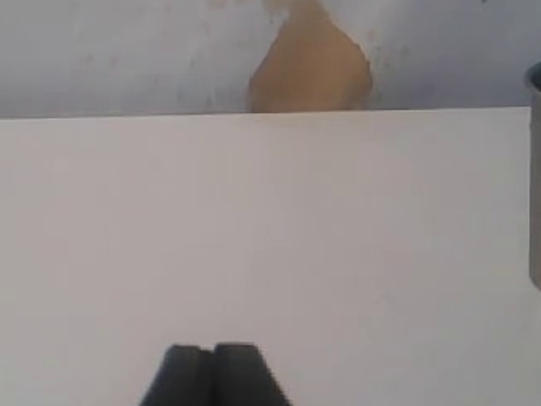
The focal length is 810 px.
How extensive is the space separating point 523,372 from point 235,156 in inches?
12.60

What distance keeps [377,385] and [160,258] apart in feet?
0.581

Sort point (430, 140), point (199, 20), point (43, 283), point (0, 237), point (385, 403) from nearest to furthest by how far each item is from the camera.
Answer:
point (385, 403) → point (43, 283) → point (0, 237) → point (430, 140) → point (199, 20)

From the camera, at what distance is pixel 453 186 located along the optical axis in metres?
0.608

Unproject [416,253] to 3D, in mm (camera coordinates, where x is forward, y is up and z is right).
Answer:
(522, -32, 91)

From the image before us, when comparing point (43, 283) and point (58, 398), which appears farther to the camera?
point (43, 283)

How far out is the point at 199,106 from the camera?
0.810m

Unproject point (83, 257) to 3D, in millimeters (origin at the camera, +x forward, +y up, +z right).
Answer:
(529, -36, -124)

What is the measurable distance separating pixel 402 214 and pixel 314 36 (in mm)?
268

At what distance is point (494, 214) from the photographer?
0.566 metres

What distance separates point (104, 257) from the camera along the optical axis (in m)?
0.528

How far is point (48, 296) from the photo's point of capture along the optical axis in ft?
1.603

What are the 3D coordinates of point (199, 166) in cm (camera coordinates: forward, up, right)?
(65.7, 3.0, -5.8)

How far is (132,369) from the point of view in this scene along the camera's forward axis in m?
0.427

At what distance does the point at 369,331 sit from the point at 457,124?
327 mm

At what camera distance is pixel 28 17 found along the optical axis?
0.761 metres

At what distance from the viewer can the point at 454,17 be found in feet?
2.484

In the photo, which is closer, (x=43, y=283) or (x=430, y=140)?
(x=43, y=283)

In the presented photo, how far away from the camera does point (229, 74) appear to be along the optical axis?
795 mm

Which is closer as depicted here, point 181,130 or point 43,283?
point 43,283

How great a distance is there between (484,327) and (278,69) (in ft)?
1.337

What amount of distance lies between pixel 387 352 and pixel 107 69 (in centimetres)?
47.0

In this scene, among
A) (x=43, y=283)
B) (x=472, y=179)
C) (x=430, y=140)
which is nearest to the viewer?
(x=43, y=283)
